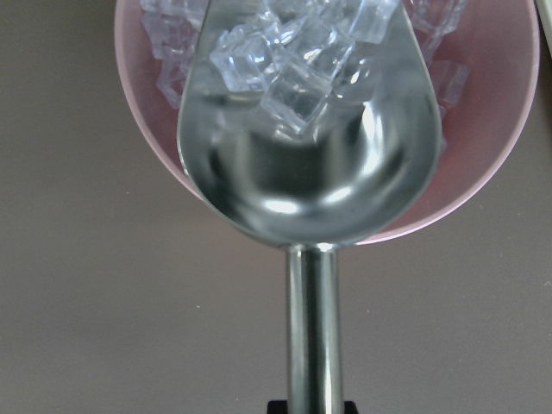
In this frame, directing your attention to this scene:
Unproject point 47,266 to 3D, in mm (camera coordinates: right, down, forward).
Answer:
(-145, 38, 252)

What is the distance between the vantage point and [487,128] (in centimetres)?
21.8

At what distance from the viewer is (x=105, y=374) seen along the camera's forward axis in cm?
24.8

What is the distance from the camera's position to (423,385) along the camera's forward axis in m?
0.266

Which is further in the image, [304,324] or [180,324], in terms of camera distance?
[180,324]

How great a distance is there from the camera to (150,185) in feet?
0.865

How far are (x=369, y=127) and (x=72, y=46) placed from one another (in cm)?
23.1

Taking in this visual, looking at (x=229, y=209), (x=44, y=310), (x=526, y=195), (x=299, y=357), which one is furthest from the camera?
(x=526, y=195)

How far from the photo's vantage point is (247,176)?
0.129m

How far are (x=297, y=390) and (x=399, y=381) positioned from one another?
192 mm

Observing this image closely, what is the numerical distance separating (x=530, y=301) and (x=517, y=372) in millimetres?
49

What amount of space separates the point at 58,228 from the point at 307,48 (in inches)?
7.88

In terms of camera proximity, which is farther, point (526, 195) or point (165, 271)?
point (526, 195)

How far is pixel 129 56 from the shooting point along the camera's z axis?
0.616 ft

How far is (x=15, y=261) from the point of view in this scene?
0.250 m

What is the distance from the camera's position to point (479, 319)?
10.84 inches

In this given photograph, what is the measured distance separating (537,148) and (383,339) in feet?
0.596

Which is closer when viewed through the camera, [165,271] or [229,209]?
[229,209]

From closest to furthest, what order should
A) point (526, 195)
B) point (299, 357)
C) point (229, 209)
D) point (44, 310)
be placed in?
1. point (299, 357)
2. point (229, 209)
3. point (44, 310)
4. point (526, 195)

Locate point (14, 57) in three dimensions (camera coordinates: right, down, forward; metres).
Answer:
(-0.175, -0.099, 0.264)

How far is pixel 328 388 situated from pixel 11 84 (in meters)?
0.278

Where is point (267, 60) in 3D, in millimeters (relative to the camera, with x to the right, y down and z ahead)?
(-3, -52, 143)

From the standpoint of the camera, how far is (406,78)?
0.145 m
